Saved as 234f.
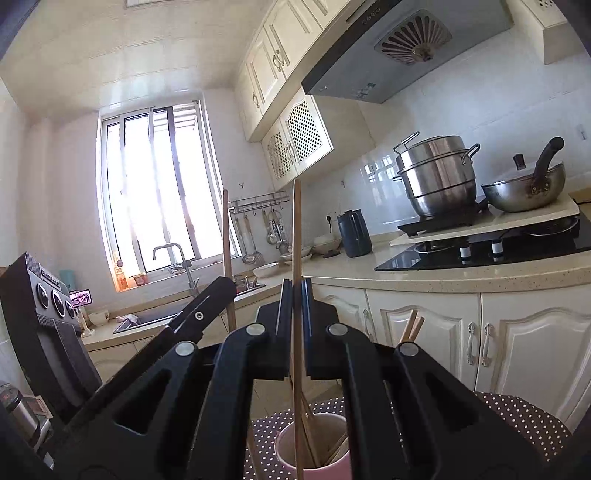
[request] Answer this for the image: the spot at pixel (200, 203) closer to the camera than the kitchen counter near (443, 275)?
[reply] no
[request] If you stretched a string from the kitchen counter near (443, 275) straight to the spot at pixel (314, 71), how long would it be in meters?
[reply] 0.83
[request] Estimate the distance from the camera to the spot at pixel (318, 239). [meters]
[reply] 1.62
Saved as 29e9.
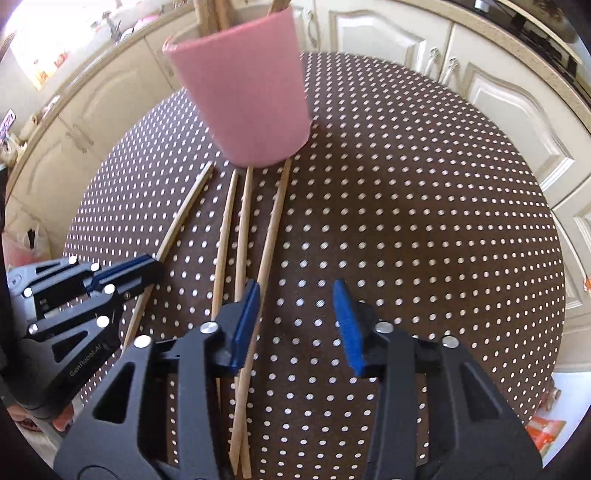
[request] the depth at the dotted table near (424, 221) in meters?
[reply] 0.14
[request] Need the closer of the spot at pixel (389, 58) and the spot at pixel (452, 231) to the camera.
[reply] spot at pixel (452, 231)
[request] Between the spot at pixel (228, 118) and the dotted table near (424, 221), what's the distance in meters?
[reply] 0.14
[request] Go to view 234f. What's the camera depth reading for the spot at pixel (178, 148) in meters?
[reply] 1.54
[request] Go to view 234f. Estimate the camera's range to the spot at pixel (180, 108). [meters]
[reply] 1.57
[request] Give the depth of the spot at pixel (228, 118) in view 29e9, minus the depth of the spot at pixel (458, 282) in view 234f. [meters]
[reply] -0.30
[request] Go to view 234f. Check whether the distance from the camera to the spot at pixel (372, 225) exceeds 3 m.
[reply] no
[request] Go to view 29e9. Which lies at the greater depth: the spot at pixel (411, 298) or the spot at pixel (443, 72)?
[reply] spot at pixel (443, 72)
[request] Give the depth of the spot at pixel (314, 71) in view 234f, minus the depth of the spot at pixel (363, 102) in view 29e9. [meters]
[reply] 0.55
